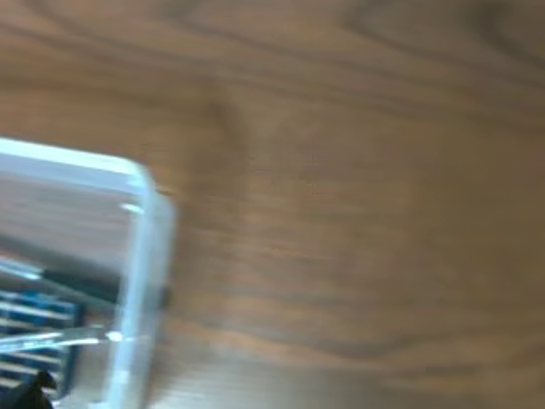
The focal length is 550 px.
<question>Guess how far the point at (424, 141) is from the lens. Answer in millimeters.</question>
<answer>394</answer>
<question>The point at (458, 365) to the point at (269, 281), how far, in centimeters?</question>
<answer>14.6</answer>
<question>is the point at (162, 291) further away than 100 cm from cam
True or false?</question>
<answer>false</answer>
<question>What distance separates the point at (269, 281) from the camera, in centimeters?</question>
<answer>39.2</answer>
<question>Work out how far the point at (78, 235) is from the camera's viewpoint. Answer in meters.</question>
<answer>0.407</answer>
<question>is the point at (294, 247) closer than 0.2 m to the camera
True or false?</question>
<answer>false</answer>
